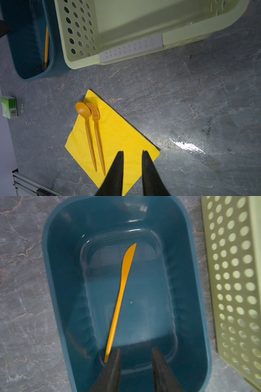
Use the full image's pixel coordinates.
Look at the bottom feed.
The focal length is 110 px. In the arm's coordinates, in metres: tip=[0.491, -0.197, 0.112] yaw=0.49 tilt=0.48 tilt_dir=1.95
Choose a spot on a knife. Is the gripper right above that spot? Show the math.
Knife: at (120, 297)
Spot straight below the gripper: (130, 325)
Offset right in the picture ≈ -0.017 m
Offset up in the picture ≈ 0.043 m
Picture right, in the arm's axes = (cos(yaw), sin(yaw)) = (cos(0.49), sin(0.49)) = (0.882, 0.471)
Picture up, in the arm's axes = (-sin(yaw), cos(yaw)) = (-0.471, 0.882)
Move = offset right × picture right + offset up × picture up = -0.017 × (0.882, 0.471) + 0.043 × (-0.471, 0.882) = (-0.035, 0.030) m
Goal = tip + move = (0.491, -0.197) + (-0.035, 0.030) = (0.456, -0.167) m
Distance to move = √((-0.035)² + 0.030²) = 0.046 m
Lined up (within 0.02 m)? 0.046 ≥ 0.02, so no
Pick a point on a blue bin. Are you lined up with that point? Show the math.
Blue bin: at (61, 264)
Spot straight below the gripper: (130, 325)
Offset right in the picture ≈ -0.086 m
Offset up in the picture ≈ 0.083 m
Picture right, in the arm's axes = (cos(yaw), sin(yaw)) = (cos(0.49), sin(0.49)) = (0.882, 0.471)
Picture up, in the arm's axes = (-sin(yaw), cos(yaw)) = (-0.471, 0.882)
Move = offset right × picture right + offset up × picture up = -0.086 × (0.882, 0.471) + 0.083 × (-0.471, 0.882) = (-0.115, 0.033) m
Goal = tip + move = (0.491, -0.197) + (-0.115, 0.033) = (0.376, -0.164) m
Distance to move = √((-0.115)² + 0.033²) = 0.120 m
Lined up (within 0.02 m)? 0.120 ≥ 0.02, so no
